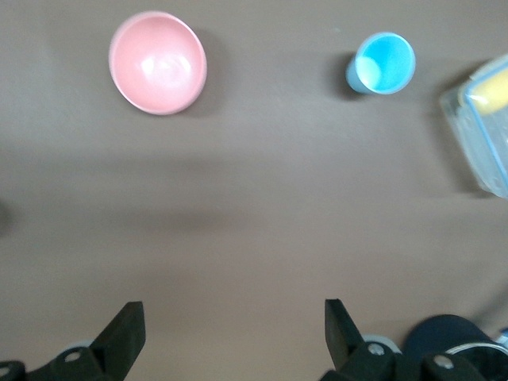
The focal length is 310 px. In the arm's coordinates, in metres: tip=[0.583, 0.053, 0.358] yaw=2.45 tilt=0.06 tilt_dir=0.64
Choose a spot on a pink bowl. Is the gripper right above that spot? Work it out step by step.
Pink bowl: at (157, 59)
Going straight down, the gripper lands at: (250, 188)
Error right in the image ≈ -0.140 m
Error up in the image ≈ 0.206 m
Image right, in the arm's axes = (cos(yaw), sin(yaw)) = (cos(2.45), sin(2.45)) = (-0.770, 0.638)
Image up, in the arm's axes = (-sin(yaw), cos(yaw)) = (-0.638, -0.770)
Move = error right · image right + error up · image up = -0.140 · (-0.770, 0.638) + 0.206 · (-0.638, -0.770) = (-0.024, -0.248) m
Goal = tip + move = (0.583, 0.053) + (-0.024, -0.248) = (0.559, -0.195) m
Length of the move = √((-0.024)² + (-0.248)²) = 0.249 m
Lined up (within 0.02 m)? 0.249 ≥ 0.02, so no
